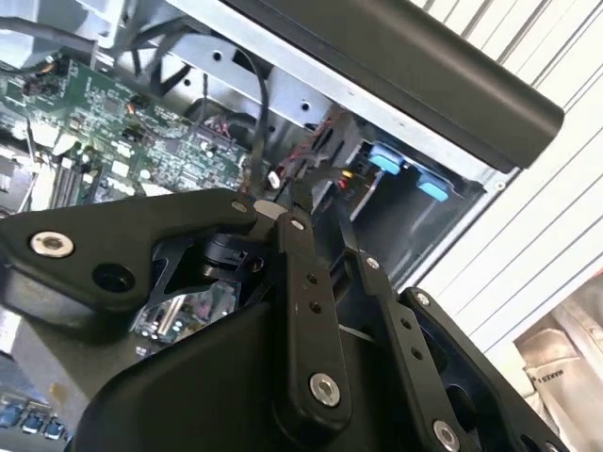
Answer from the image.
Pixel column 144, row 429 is 304 millimeters above the table.
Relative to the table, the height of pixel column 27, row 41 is 90 millimeters.
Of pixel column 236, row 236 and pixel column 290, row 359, pixel column 290, row 359 is higher.
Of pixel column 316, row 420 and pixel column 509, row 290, pixel column 509, row 290 is lower.
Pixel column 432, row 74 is 164 millimeters above the table.
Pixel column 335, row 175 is 151 millimeters above the table.
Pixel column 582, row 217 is 0 millimeters above the table.
